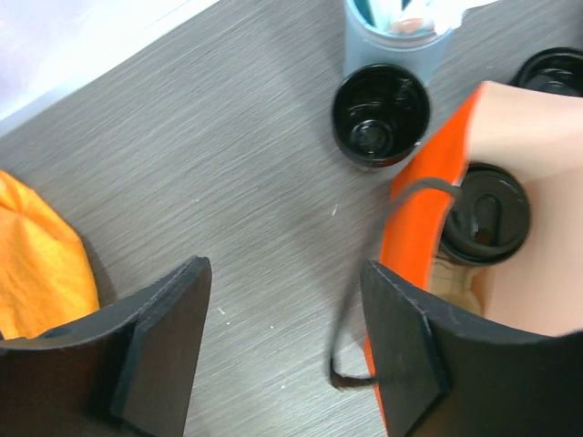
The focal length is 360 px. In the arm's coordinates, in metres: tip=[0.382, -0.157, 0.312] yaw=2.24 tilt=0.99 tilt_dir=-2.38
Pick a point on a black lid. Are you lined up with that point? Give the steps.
Black lid: pixel (486, 227)
Where the gripper would land if lowered vertically: (322, 261)
Offset right in the picture ≈ 0.144 m
Offset up in the picture ≈ 0.027 m
Picture right, in the arm's axes = (cos(yaw), sin(yaw)) = (cos(2.24), sin(2.24)) = (-0.620, 0.784)
Picture up, in the arm's axes = (-sin(yaw), cos(yaw)) = (-0.784, -0.620)
Move = offset right · picture right + offset up · picture up = 0.144 · (-0.620, 0.784) + 0.027 · (-0.784, -0.620) = (-0.110, 0.096) m
Goal = tip + move = (0.382, -0.157) + (-0.110, 0.096) = (0.272, -0.061) m
Length of the move = √((-0.110)² + 0.096²) = 0.146 m
Lined up (within 0.02 m)? 0.146 ≥ 0.02, so no
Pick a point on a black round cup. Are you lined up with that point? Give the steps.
Black round cup: pixel (381, 109)
Where the gripper would land if lowered vertically: (322, 261)
Offset right in the picture ≈ 0.068 m
Offset up in the picture ≈ 0.160 m
Picture right, in the arm's axes = (cos(yaw), sin(yaw)) = (cos(2.24), sin(2.24)) = (-0.620, 0.784)
Picture up, in the arm's axes = (-sin(yaw), cos(yaw)) = (-0.784, -0.620)
Move = offset right · picture right + offset up · picture up = 0.068 · (-0.620, 0.784) + 0.160 · (-0.784, -0.620) = (-0.168, -0.046) m
Goal = tip + move = (0.382, -0.157) + (-0.168, -0.046) = (0.214, -0.203) m
Length of the move = √((-0.168)² + (-0.046)²) = 0.174 m
Lined up (within 0.02 m)? 0.174 ≥ 0.02, so no
